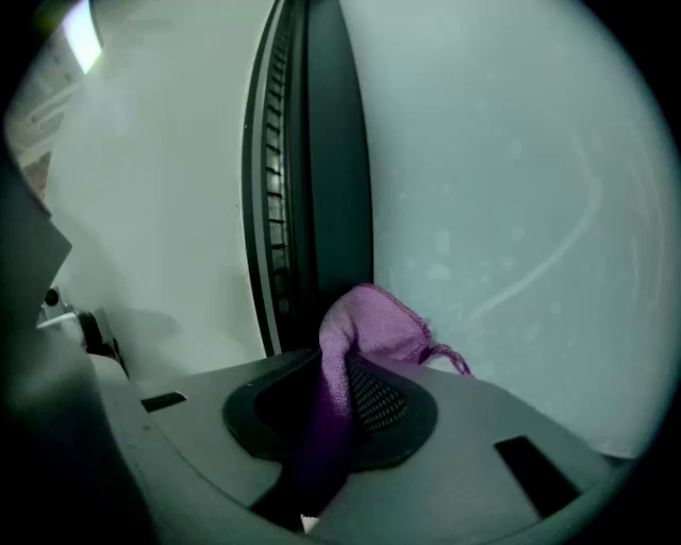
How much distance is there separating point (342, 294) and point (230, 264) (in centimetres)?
12.7

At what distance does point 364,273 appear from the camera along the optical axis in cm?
13.3

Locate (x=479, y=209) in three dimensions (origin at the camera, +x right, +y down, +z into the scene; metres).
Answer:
(0.076, -0.034, 0.069)

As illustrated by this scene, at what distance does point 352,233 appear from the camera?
0.123 m

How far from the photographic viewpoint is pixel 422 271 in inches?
4.08

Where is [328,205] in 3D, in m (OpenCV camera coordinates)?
(-0.009, -0.046, 0.108)

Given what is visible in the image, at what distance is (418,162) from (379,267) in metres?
0.087

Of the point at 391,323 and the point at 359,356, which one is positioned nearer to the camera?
the point at 359,356

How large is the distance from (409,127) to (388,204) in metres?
0.062

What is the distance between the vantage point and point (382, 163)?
4.64 inches

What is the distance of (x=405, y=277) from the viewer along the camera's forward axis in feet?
0.378

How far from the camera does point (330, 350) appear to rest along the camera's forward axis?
99 millimetres

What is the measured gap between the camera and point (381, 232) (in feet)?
0.431

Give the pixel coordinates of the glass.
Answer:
(501, 191)

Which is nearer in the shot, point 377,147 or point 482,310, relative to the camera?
point 482,310

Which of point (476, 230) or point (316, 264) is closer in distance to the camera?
point (476, 230)

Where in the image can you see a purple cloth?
[367, 325]

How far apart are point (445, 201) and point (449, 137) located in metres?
0.042

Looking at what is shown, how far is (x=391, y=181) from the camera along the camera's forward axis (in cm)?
11.3
